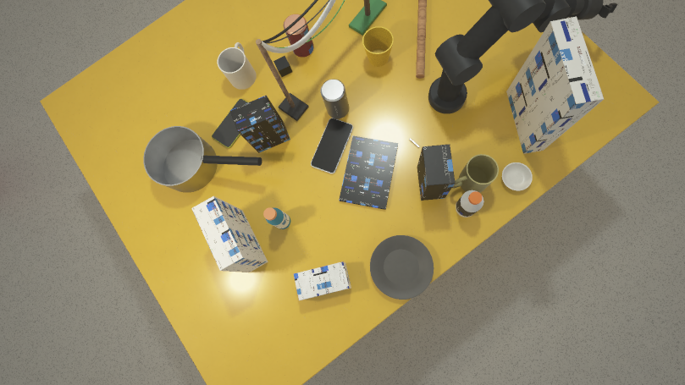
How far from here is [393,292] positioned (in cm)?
102.1

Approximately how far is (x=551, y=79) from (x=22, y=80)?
244.7cm

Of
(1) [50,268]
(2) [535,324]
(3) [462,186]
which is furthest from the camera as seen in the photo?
(1) [50,268]

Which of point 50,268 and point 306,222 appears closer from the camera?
point 306,222

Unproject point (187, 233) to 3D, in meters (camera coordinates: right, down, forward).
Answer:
(-0.438, 0.115, 1.133)

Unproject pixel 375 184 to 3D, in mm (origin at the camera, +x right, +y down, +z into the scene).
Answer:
(91, -23, 1092)

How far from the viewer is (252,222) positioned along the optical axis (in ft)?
3.672

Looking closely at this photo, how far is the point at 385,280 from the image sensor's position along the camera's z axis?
1.037 m

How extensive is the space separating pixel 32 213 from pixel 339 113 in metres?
1.674

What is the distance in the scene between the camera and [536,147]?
1.036m

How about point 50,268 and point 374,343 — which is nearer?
point 374,343

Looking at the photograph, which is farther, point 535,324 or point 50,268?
point 50,268

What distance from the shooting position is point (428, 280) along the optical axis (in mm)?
1015

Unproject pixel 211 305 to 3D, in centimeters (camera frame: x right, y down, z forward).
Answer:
(-35.4, 30.4, 108.1)

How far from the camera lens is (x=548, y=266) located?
62.86 inches

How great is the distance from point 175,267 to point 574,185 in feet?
5.103

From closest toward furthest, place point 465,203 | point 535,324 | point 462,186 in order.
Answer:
point 465,203 < point 462,186 < point 535,324

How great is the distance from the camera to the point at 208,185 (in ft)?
3.798

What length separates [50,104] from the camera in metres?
1.277

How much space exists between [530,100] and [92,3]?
89.31 inches

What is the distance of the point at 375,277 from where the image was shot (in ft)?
3.384

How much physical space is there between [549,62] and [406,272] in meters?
0.595

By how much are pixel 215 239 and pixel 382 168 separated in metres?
0.473
